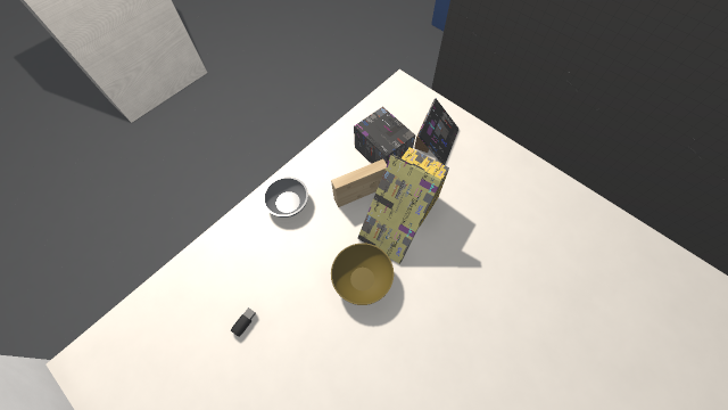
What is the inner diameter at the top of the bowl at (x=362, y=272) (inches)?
approximately 4.0 inches
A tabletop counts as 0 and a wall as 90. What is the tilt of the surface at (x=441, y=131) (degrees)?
approximately 45°
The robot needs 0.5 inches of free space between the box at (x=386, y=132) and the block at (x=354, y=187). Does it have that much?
no
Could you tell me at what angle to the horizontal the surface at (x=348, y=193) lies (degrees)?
approximately 90°
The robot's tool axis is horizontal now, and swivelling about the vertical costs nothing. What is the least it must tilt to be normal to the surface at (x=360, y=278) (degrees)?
approximately 90°
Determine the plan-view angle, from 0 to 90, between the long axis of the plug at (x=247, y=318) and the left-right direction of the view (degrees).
approximately 57°
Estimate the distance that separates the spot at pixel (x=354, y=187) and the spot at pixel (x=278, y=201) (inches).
approximately 6.2 inches
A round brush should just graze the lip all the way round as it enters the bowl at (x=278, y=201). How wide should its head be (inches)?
approximately 3.1 inches
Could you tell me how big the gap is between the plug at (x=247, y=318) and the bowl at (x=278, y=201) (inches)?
approximately 6.5 inches
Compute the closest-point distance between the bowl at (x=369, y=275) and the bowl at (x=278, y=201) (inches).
approximately 4.6 inches
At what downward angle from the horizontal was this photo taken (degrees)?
approximately 63°
